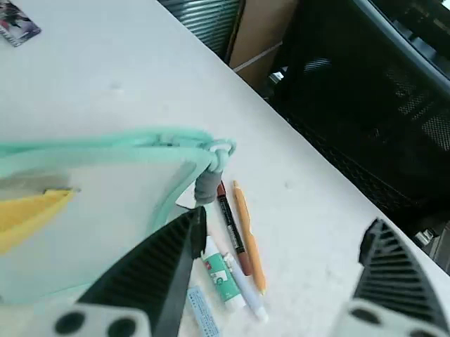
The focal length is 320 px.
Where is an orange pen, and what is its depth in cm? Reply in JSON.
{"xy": [249, 239], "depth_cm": 38.5}
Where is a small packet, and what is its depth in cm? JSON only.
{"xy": [200, 309], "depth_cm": 31.9}
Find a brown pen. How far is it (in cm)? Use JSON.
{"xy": [232, 232], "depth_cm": 38.5}
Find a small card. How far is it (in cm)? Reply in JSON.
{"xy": [15, 31], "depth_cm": 44.6}
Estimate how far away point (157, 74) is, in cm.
50.1
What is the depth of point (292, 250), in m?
0.402
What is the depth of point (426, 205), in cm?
63.2
